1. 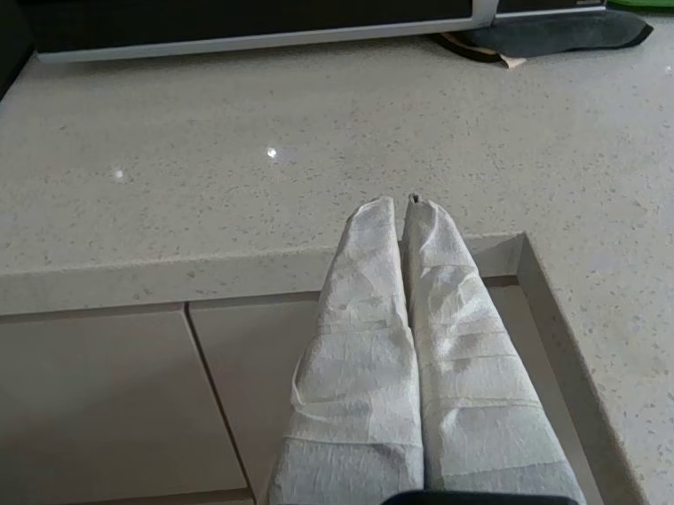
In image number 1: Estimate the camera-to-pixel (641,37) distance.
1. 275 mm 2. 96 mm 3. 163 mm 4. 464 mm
4. 464 mm
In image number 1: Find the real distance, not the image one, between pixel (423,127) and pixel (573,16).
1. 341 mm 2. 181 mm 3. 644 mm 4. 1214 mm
2. 181 mm
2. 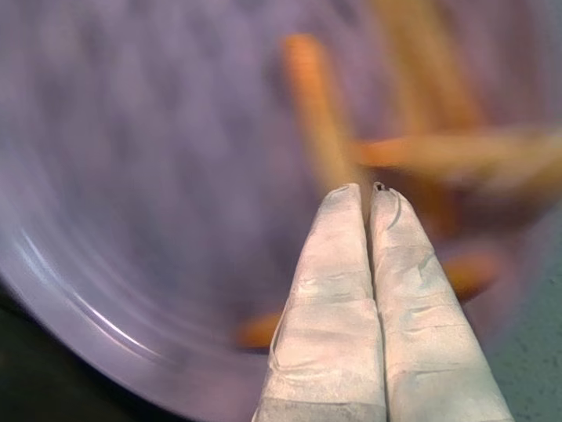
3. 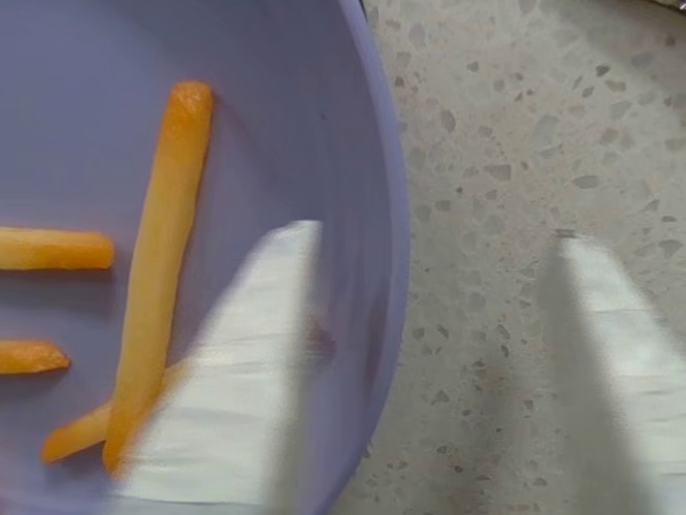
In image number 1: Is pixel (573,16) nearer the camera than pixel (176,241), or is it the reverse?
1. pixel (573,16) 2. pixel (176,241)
2. pixel (176,241)
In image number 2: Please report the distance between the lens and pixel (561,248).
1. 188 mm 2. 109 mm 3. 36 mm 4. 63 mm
1. 188 mm
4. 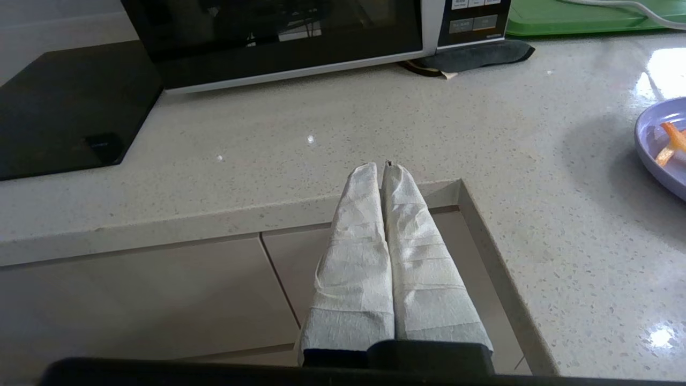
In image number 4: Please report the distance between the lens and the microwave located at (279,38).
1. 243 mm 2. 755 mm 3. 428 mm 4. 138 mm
3. 428 mm
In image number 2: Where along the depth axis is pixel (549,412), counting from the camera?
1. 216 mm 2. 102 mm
1. 216 mm
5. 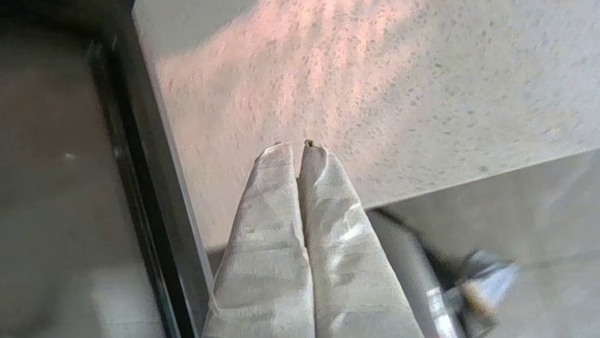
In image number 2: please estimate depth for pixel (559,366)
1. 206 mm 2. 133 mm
1. 206 mm
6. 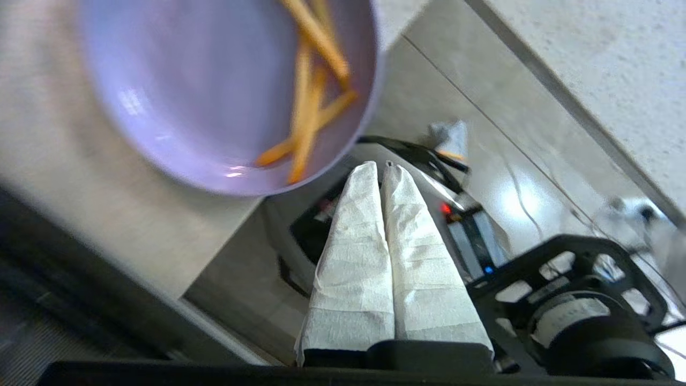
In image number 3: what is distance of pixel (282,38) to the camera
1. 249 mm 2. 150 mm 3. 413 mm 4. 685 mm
2. 150 mm
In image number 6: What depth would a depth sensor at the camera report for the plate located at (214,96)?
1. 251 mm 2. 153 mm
1. 251 mm
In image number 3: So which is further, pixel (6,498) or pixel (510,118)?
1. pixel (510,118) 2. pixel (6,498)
2. pixel (6,498)
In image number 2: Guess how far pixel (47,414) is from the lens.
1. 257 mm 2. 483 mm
1. 257 mm
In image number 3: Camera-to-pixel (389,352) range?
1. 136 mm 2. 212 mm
1. 136 mm
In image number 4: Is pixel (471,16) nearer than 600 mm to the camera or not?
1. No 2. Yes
2. Yes
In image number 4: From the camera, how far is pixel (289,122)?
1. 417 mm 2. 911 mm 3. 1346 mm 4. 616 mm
1. 417 mm
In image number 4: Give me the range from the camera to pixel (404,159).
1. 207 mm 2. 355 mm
2. 355 mm
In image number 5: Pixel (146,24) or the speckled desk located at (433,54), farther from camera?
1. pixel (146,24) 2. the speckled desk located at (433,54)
1. pixel (146,24)
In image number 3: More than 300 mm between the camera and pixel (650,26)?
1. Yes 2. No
2. No
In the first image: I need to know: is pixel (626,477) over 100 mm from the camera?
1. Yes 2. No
1. Yes
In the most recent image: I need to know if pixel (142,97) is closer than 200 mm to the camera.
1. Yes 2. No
2. No
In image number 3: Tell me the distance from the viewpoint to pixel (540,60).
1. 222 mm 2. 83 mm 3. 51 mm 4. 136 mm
4. 136 mm
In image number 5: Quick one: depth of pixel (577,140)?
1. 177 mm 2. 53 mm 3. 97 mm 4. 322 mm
4. 322 mm
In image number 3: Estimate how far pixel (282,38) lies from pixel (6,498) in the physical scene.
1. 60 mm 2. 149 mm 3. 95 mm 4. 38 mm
2. 149 mm
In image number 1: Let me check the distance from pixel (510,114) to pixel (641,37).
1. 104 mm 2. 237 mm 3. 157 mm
3. 157 mm
